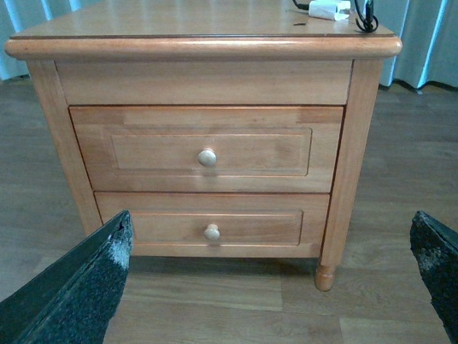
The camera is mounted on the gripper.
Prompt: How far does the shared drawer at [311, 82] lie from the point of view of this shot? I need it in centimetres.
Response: Around 43.4 centimetres.

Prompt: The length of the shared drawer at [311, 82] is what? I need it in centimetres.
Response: It measures roughly 37.2 centimetres.

